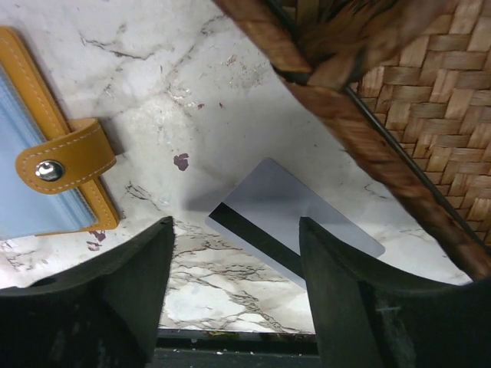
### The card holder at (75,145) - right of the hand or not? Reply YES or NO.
NO.

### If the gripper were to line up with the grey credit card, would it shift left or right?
Right.

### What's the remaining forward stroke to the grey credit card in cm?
0.9 cm.

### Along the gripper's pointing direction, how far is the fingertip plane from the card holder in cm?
1.2 cm.

